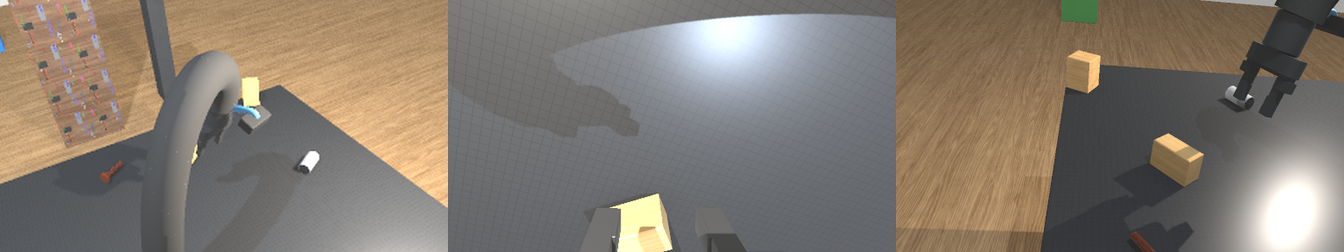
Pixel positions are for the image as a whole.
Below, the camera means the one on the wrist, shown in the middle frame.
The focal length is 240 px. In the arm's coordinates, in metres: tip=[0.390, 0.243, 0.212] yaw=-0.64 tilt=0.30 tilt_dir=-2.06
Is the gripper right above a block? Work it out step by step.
Block: at (643, 230)
Going straight down, the gripper lands at: (647, 131)
Gap right in the picture ≈ -0.006 m
Gap up in the picture ≈ -0.092 m
Picture right, in the arm's axes = (cos(yaw), sin(yaw)) = (cos(-0.64), sin(-0.64)) = (0.802, -0.597)
Picture up, in the arm's axes = (-sin(yaw), cos(yaw)) = (0.597, 0.802)
Move = gap right × picture right + gap up × picture up = -0.006 × (0.802, -0.597) + (-0.092) × (0.597, 0.802) = (-0.060, -0.070) m
New position = tip + move = (0.390, 0.243) + (-0.060, -0.070) = (0.330, 0.173) m
Distance to move = √((-0.060)² + (-0.070)²) = 0.092 m
Lined up (within 0.02 m)? 0.092 ≥ 0.02, so no
